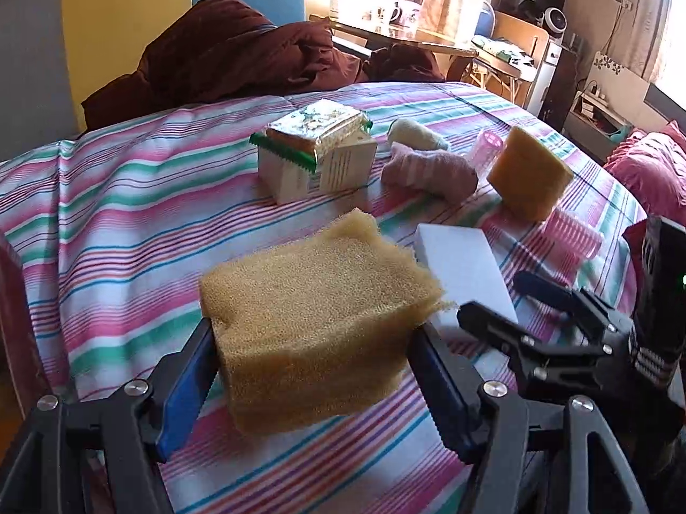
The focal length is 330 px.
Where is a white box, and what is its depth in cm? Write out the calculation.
Pixel: (346, 167)
Endpoints: (259, 177), (373, 159)
Span in pixels = √((373 - 259)² + (177 - 159)²) = 115 px
Real span ≈ 10.7 cm
Distance from the camera = focal length · real span / span in pixels = 330 · 10.7 / 115 = 30.7 cm
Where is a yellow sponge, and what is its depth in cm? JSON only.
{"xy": [313, 319], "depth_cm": 10.4}
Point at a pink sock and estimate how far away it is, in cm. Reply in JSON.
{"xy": [441, 172], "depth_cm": 27.9}
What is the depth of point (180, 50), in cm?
41.0
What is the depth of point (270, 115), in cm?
40.5
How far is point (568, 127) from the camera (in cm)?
194.5
